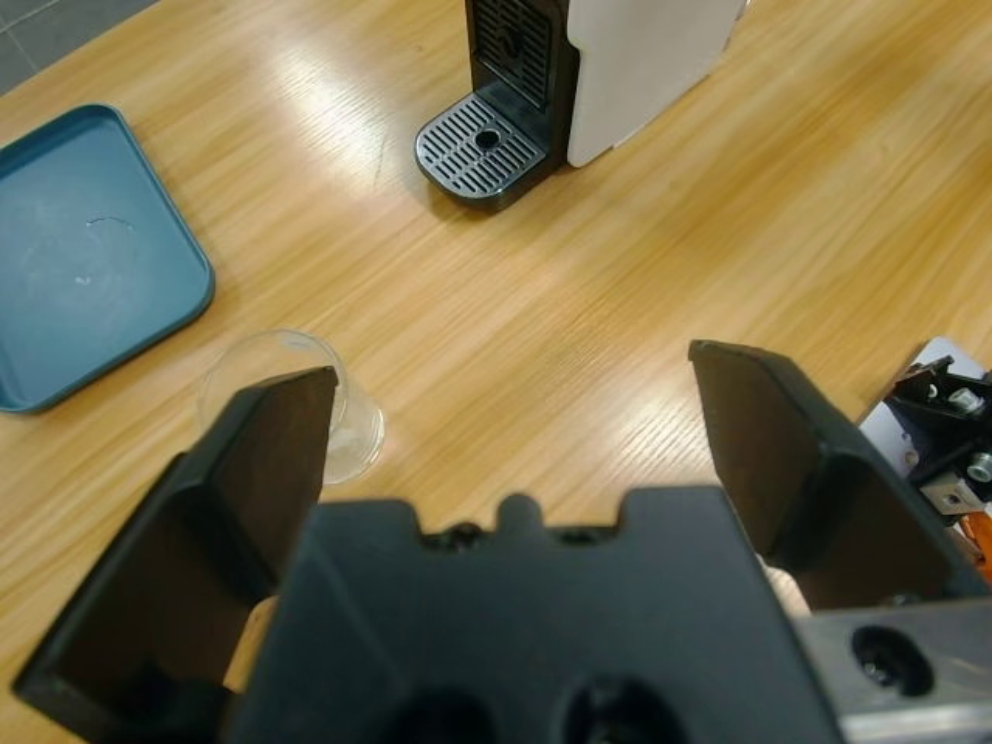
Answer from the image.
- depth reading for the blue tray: 33 centimetres
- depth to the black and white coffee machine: 29 centimetres
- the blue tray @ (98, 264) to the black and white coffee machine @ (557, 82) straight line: 35 centimetres
